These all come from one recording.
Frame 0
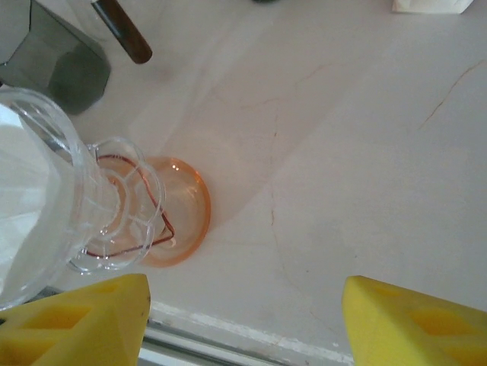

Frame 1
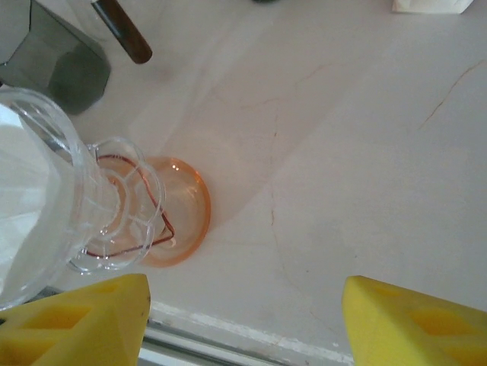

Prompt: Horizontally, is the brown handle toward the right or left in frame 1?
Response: left

